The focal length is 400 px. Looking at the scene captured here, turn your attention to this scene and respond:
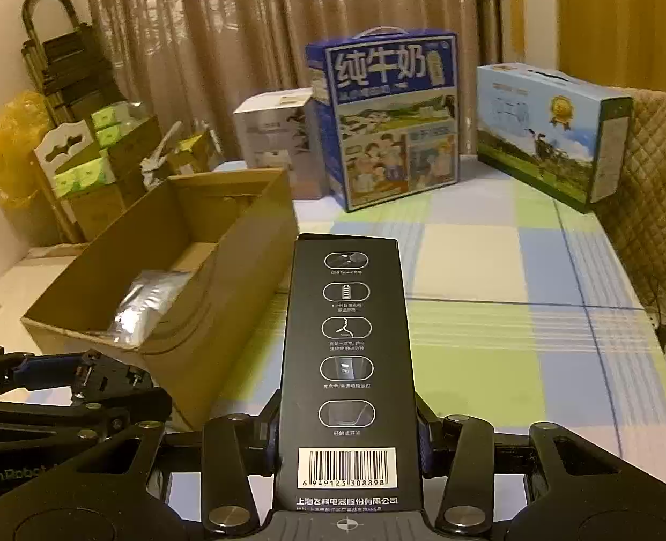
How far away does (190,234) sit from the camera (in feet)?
2.16

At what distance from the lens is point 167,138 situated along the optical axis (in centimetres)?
131.4

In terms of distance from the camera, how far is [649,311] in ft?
2.40

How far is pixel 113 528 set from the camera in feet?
0.15

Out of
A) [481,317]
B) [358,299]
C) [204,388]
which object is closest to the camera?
[358,299]

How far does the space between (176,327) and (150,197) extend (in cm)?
31.4

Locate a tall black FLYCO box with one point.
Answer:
[345,363]

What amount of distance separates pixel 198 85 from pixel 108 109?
48.0cm

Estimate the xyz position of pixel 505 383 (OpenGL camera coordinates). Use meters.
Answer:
(0.173, -0.110, -0.362)

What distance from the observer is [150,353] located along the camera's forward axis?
29.9 cm

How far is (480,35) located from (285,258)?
1302mm

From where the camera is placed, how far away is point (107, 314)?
483 mm

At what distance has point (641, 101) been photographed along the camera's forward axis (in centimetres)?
56.9

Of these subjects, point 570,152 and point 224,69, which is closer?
point 570,152

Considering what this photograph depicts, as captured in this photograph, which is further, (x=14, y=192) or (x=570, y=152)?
(x=14, y=192)

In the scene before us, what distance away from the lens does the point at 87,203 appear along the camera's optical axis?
4.094 ft

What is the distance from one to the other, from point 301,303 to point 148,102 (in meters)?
2.14

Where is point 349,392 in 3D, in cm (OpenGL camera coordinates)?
(0.5, -3.4, -10.8)
